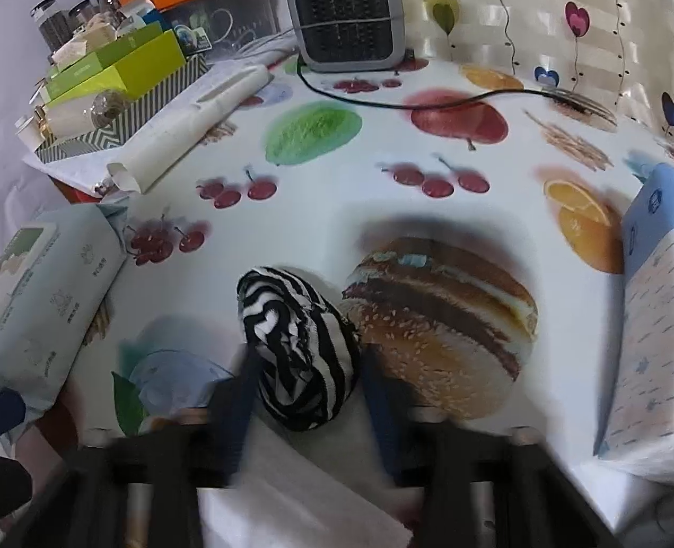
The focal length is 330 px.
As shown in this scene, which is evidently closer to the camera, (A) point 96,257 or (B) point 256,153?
(A) point 96,257

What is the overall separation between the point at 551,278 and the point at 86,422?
26.7 cm

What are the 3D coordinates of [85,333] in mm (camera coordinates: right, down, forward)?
(-161, 39, 162)

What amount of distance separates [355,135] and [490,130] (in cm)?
11.0

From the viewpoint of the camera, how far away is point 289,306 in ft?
0.403

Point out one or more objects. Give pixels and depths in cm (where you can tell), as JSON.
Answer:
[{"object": "black-and-white striped sock ball", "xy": [298, 340], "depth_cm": 11.4}, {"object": "white tube", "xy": [187, 133], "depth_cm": 25.4}, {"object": "grey heater", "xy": [346, 22], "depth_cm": 25.9}, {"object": "fruit-print tablecloth", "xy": [415, 192], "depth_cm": 19.0}, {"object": "blue tissue pack", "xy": [670, 340]}]

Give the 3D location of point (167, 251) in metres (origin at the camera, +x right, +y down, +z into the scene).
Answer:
(-0.111, -0.015, 0.195)

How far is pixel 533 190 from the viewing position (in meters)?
0.179

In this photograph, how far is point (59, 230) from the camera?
0.474 feet

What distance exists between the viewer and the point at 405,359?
0.440 feet

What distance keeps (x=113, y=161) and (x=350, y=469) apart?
28.1 centimetres

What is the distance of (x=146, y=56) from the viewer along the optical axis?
0.346m

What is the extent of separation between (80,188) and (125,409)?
0.338 meters

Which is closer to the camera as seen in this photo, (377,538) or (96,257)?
(377,538)

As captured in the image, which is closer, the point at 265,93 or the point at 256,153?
the point at 256,153

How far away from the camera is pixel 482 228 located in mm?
167

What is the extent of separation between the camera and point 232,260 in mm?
181

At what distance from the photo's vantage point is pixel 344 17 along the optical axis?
25.6 centimetres
